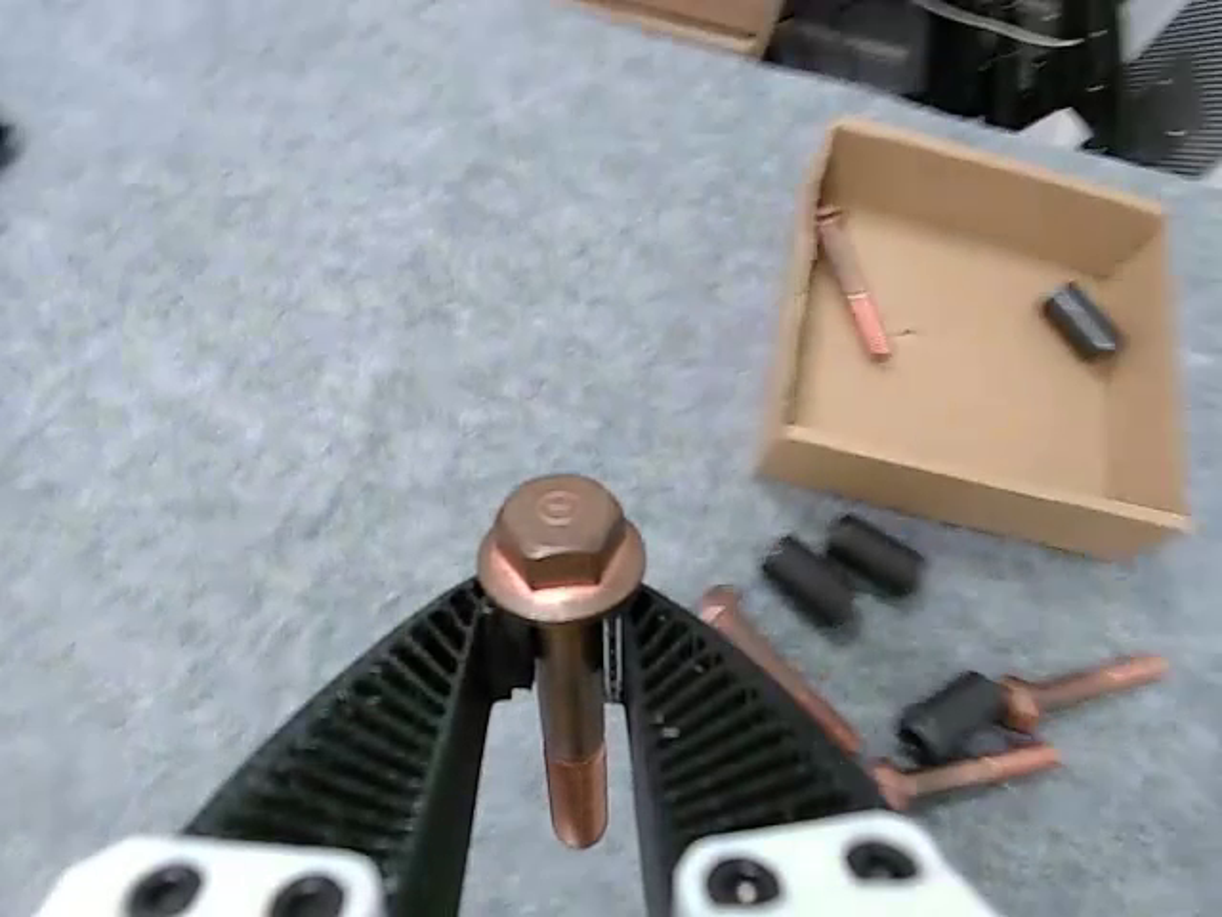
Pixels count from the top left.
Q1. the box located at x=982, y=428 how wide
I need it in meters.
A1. About 0.147m.

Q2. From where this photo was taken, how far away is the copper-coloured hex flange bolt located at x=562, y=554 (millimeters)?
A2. About 112mm.

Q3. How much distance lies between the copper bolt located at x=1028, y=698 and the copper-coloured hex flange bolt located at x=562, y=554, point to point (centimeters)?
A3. About 24.9cm.

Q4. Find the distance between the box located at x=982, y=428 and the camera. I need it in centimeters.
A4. About 35.1cm.

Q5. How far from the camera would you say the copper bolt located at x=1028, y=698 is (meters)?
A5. About 0.295m.

